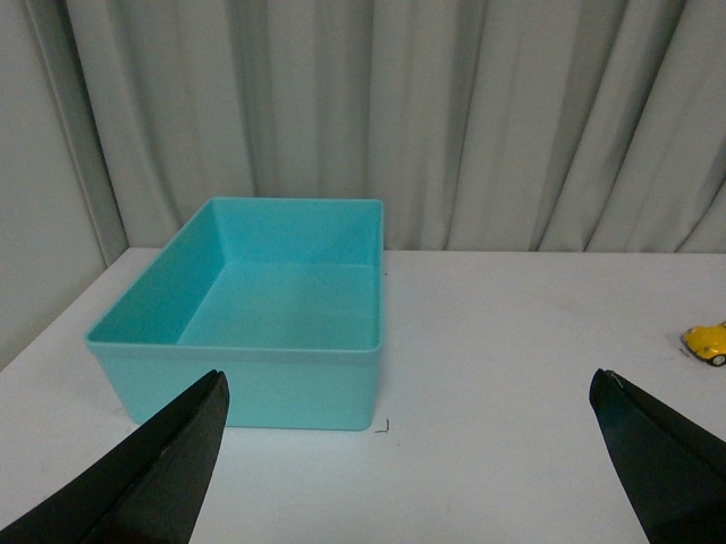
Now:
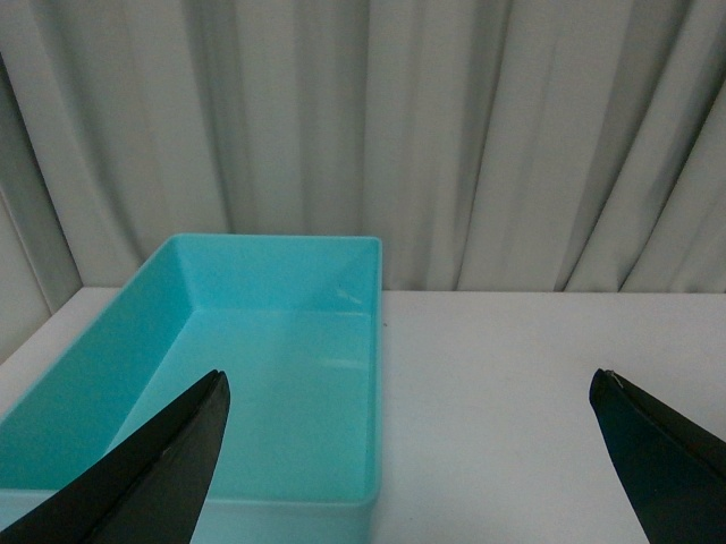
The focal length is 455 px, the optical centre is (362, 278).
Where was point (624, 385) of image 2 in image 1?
on the gripper
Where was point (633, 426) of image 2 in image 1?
on the gripper
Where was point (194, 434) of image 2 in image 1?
on the gripper
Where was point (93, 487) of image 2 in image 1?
on the gripper
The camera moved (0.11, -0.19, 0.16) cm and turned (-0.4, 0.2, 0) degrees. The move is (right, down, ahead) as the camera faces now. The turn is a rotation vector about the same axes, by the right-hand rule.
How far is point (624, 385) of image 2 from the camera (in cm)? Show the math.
Same point in image 1: it moves with the camera, so can't triangulate
Depth ≈ 9.1 cm
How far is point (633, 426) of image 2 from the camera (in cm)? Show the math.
Same point in image 1: it moves with the camera, so can't triangulate
Depth ≈ 8.7 cm
